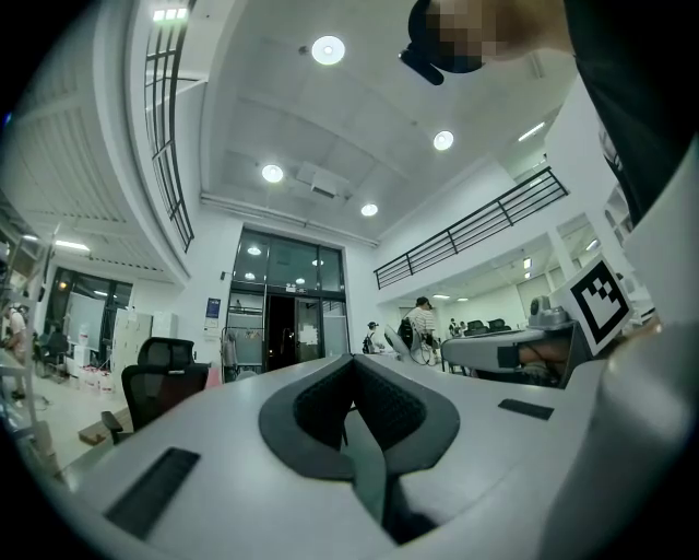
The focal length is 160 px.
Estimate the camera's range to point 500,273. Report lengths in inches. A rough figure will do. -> The depth is 167 inches.
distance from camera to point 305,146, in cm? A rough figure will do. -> Depth: 386 centimeters.
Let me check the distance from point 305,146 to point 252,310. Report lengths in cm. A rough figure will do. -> Straight line: 482 centimeters.
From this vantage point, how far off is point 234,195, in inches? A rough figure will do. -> The depth is 173 inches.
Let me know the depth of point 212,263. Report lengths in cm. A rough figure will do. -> Close to 352 centimeters.
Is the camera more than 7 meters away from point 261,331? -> nope
